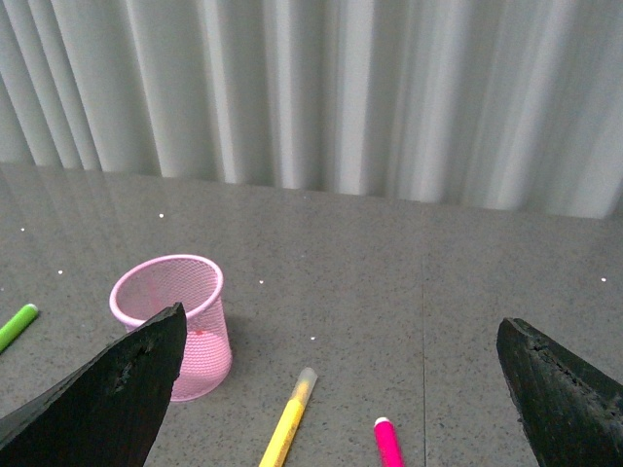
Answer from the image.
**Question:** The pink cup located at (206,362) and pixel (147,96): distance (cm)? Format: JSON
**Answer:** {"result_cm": 52.7}

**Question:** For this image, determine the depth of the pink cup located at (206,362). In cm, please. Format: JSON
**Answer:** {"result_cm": 32.8}

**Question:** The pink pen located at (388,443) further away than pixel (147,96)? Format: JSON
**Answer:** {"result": false}

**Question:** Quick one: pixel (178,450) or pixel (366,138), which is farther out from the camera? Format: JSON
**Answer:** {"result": "pixel (366,138)"}

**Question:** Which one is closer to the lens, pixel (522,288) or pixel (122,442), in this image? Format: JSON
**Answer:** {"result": "pixel (122,442)"}

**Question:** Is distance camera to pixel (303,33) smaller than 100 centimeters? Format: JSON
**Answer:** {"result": true}

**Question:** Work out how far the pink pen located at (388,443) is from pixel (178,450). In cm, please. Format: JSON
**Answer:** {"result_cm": 16.1}

